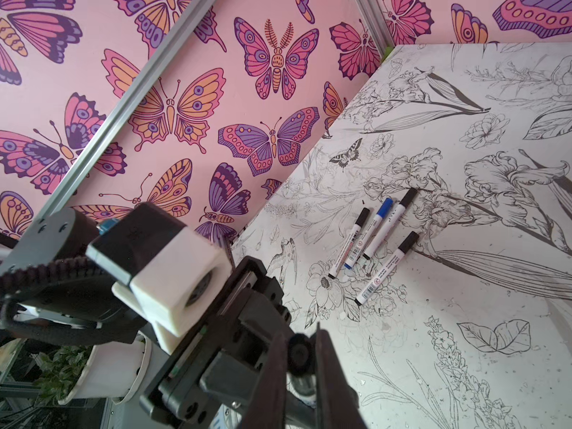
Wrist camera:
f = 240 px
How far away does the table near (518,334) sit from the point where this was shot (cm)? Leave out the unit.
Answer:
24.7
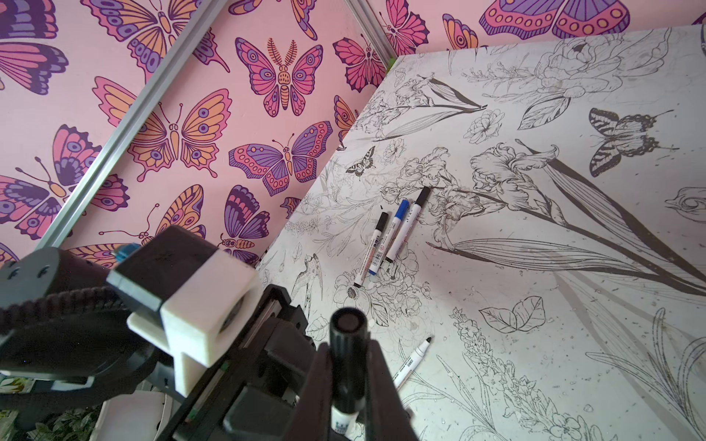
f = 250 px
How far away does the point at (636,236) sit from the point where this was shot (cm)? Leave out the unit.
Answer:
24.9
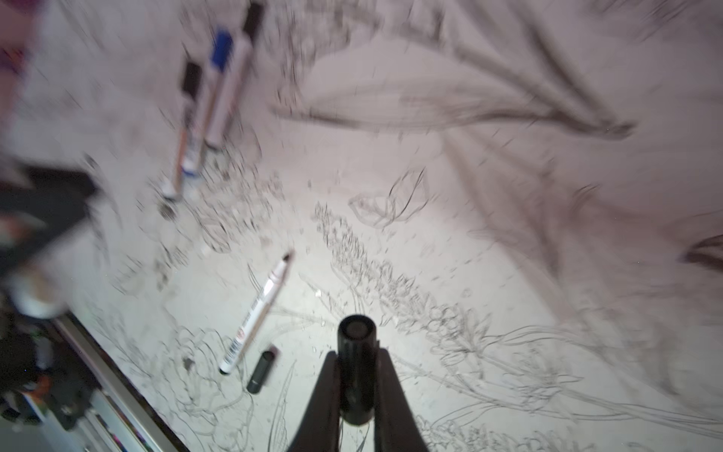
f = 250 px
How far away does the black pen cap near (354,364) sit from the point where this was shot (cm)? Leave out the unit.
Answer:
8.1
